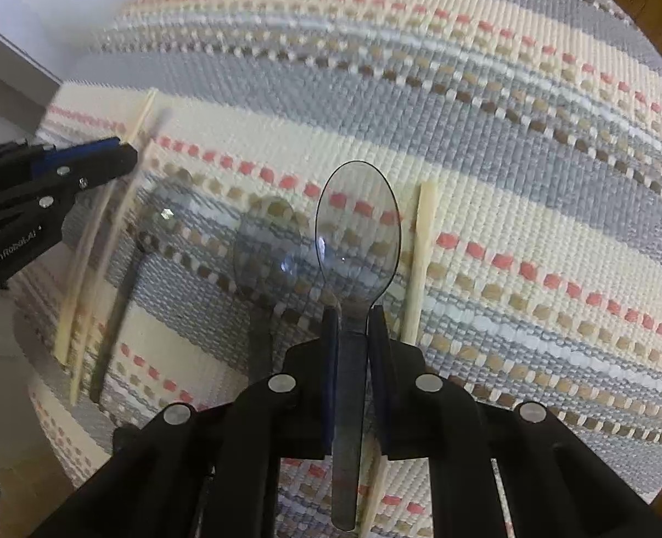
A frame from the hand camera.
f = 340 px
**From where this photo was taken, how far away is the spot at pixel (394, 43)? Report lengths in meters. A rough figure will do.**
0.15 meters

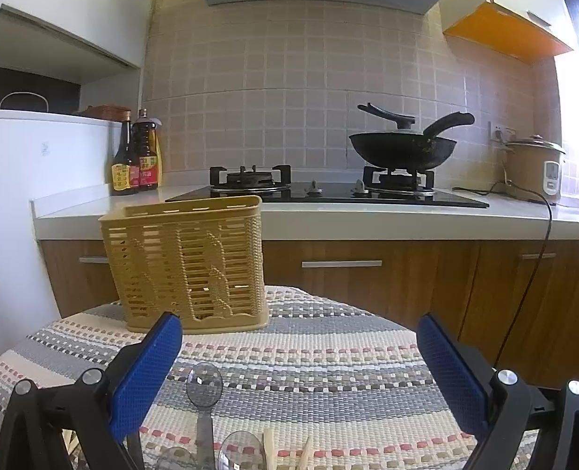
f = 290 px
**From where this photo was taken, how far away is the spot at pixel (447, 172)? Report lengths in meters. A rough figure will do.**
1.03 meters

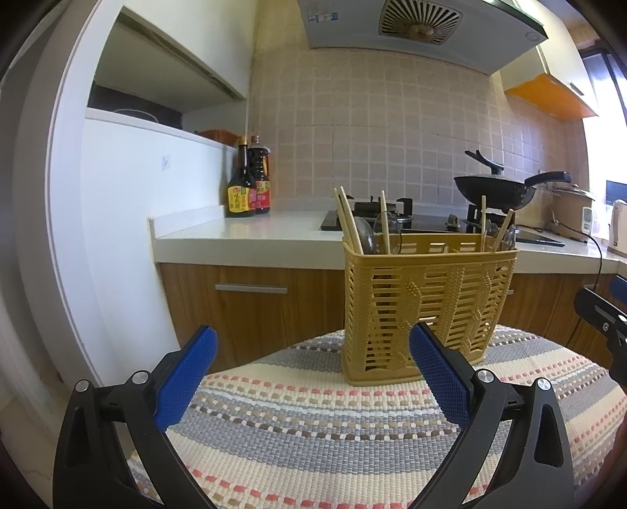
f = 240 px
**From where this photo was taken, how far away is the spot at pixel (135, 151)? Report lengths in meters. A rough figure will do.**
0.34 meters

